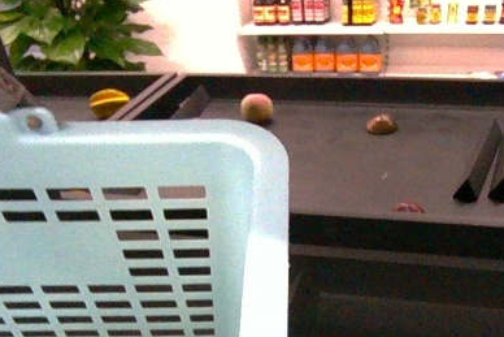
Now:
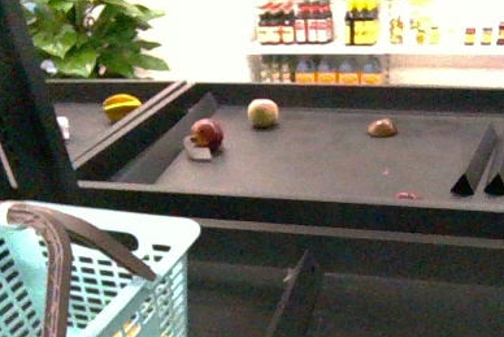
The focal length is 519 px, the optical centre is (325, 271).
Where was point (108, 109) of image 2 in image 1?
[95, 106]
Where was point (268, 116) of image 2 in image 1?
[261, 112]
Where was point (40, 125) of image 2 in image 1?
hidden
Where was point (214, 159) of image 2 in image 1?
hidden
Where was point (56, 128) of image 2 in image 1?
hidden
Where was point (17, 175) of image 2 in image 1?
out of view
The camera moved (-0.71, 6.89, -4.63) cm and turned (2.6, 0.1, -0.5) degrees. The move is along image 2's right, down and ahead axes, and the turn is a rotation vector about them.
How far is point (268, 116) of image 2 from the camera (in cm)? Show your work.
Match in image 1: (261, 112)
Lens distortion: small
Corrected for the turn = (261, 112) rotated by (-2.6, -0.1, 0.5) degrees = (262, 137)
Parallax in y = 137 - 116 = 21 px
Pixels from centre = 137 - 271 = -134 px
Depth = (focal length * move down - pixels from centre * move ahead) / parallax = (519 * 6.89 - (-134) * (-4.63)) / 21 = (3575.91 - 620.42) / 21 = 2955.49 / 21 = 140.7 cm
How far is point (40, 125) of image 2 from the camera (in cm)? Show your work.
Match in image 1: hidden, so can't triangulate
Estimated depth: about 86.1 cm
